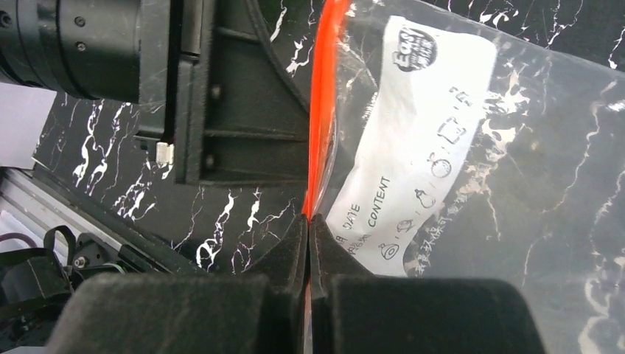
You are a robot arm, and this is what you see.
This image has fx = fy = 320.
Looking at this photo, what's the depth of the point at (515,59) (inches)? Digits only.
10.9

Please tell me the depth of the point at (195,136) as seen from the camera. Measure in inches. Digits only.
5.3

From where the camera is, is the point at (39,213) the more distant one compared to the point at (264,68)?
yes

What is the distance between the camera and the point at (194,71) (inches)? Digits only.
5.0

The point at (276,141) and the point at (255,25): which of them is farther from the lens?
point at (276,141)

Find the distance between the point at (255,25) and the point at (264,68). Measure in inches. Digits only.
0.7

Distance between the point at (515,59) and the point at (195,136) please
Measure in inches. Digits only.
11.1

